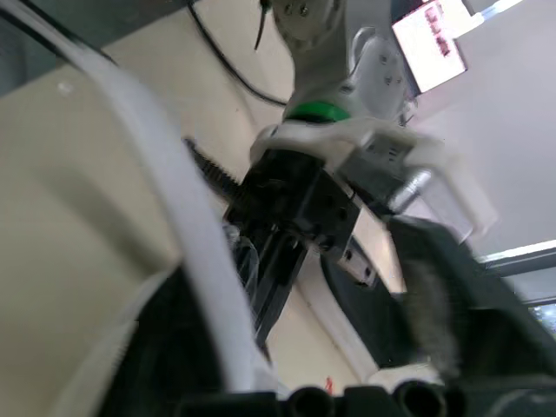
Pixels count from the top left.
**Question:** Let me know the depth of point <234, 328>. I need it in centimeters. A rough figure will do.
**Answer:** ~10cm.

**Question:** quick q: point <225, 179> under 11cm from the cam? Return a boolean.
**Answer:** False

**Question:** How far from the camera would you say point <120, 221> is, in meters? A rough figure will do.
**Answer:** ~0.16m.

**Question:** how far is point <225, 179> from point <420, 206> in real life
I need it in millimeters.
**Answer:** ~80mm.

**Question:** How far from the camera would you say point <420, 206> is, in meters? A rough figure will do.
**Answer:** ~0.11m.

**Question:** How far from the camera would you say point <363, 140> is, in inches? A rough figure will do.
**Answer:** ~5in.

